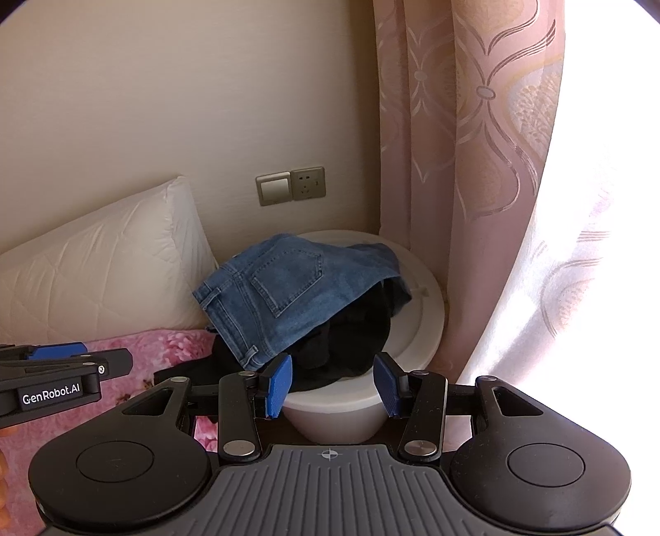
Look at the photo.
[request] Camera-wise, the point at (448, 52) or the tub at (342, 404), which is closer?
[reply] Going with the point at (448, 52).
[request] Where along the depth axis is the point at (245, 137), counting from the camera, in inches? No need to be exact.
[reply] It's about 26in away.
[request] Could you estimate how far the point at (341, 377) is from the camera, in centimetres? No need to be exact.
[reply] Somewhere near 54cm.
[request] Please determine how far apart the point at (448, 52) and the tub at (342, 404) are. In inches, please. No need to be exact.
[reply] I get 24in.
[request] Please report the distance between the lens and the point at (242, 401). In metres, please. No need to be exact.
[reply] Maybe 0.08m.
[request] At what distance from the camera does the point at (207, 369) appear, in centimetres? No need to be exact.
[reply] It's 60cm away.
